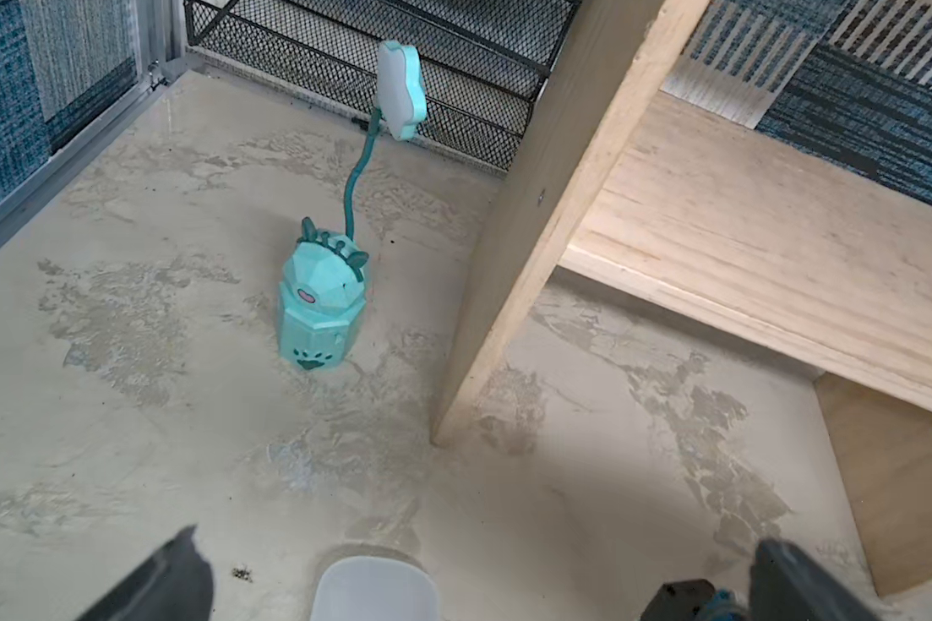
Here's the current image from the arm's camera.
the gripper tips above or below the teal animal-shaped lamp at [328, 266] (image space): Below.
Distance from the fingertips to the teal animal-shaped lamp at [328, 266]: 0.30 m.
